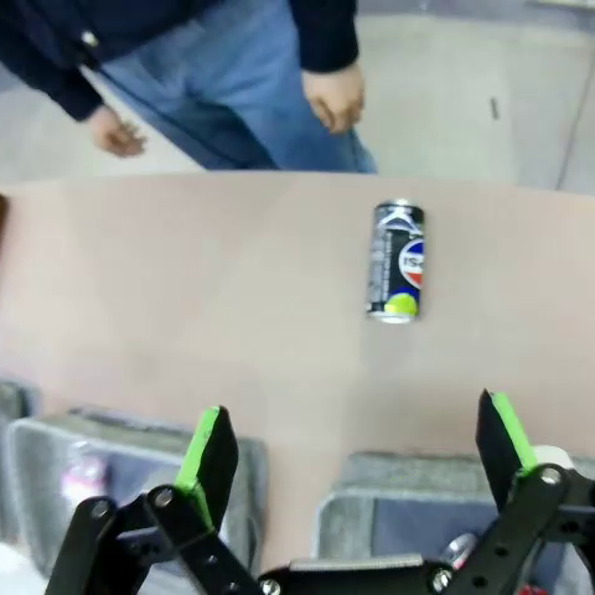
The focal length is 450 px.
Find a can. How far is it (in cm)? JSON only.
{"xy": [398, 222], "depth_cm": 41.9}
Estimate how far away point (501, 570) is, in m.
0.074
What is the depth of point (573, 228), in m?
0.434
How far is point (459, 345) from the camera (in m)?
0.440
